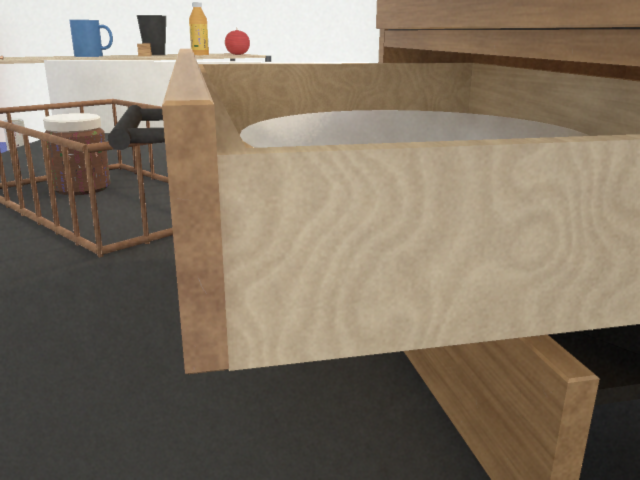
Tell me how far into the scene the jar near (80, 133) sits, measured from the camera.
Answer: Around 70.7 cm.
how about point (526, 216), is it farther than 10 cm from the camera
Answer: yes
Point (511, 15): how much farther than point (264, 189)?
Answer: Something like 18.0 cm.
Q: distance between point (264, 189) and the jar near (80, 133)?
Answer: Straight line: 63.9 cm.
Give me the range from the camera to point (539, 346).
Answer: 21.0 cm, roughly.
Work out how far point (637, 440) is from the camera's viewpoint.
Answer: 20.9 cm.
